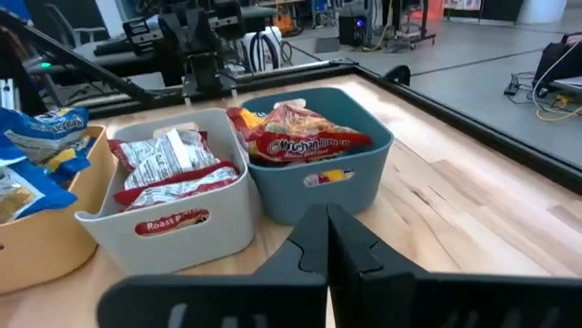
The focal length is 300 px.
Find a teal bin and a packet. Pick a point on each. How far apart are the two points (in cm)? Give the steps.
Teal bin: pixel (287, 195), depth ≈ 27.9 cm
Packet: pixel (165, 194), depth ≈ 26.6 cm
Offset across the image ≈ 11.0 cm
Depth offset = 27.9 − 26.6 = 1.3 cm
Straight-line distance = √(offset across the image² + depth offset²) = √(11.0² + 1.3²) = 11.1 cm
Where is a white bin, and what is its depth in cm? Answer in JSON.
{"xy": [168, 251], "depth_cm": 27.1}
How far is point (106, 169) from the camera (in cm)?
36.5
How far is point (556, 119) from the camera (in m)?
2.634
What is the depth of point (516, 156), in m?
0.379
